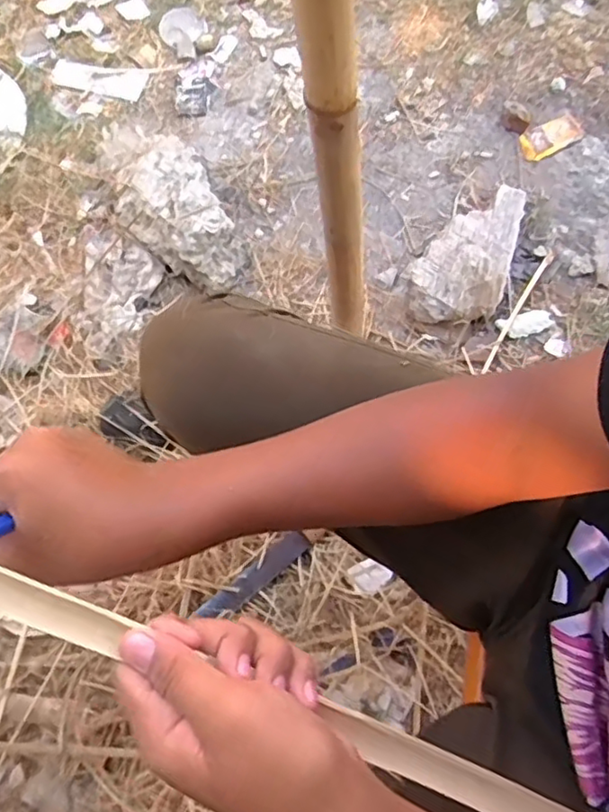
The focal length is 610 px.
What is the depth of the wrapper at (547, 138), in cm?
109.0
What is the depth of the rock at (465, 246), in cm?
95.1
